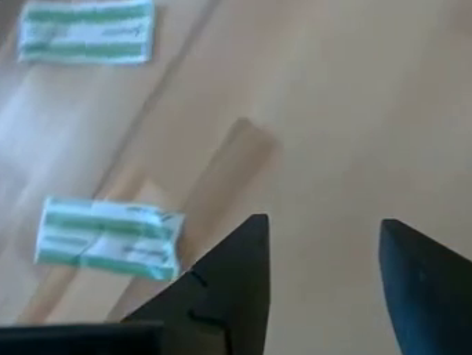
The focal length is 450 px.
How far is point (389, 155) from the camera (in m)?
0.182
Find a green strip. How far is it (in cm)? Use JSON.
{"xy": [93, 15], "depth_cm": 24.5}
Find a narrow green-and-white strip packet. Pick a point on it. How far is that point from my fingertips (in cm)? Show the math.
Where the fingertips would meet: at (329, 237), depth ≈ 11.0 cm
Narrow green-and-white strip packet: at (111, 236), depth ≈ 22.5 cm
Ahead = object depth - fingertip depth = 22.5 - 11.0 = 11.5 cm
Right of the fingertips ≈ -10.0 cm
Down from the fingertips ≈ 2.0 cm
Straight-line distance = √(ahead² + right² + down²) = √(11.5² + (-10.0)² + 2.0²) = 15.4 cm
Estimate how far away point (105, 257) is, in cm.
22.5
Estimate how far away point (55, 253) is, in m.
0.236
